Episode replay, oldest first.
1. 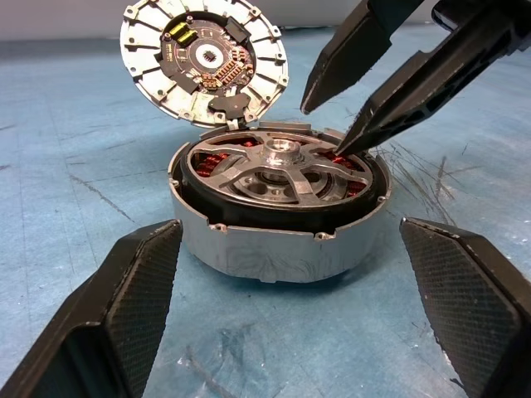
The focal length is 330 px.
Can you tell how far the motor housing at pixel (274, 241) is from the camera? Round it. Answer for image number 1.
Around 11 cm
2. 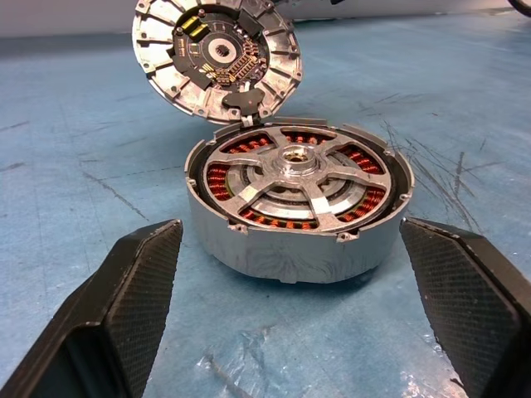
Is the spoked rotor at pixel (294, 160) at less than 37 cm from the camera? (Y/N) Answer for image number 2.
Y
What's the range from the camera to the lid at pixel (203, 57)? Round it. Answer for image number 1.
Around 18 cm
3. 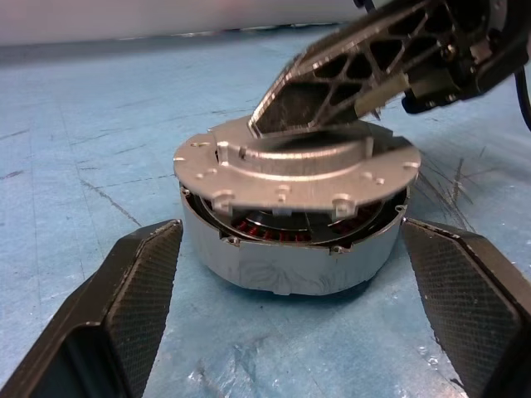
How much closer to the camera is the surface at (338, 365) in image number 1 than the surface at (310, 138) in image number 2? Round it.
6 cm
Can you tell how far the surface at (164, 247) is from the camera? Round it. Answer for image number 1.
Around 9 cm
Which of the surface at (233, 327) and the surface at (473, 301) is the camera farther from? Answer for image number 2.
The surface at (233, 327)
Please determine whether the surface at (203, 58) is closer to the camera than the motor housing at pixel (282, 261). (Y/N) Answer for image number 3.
N
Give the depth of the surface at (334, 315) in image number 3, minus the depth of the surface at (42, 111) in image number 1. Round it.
-15 cm
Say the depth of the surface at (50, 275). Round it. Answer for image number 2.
Around 13 cm
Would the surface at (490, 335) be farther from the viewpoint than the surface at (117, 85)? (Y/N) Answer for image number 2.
N
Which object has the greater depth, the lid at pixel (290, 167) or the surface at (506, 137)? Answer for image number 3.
The surface at (506, 137)
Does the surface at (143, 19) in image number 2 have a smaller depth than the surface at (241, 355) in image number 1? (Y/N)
N
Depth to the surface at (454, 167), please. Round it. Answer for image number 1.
Around 21 cm
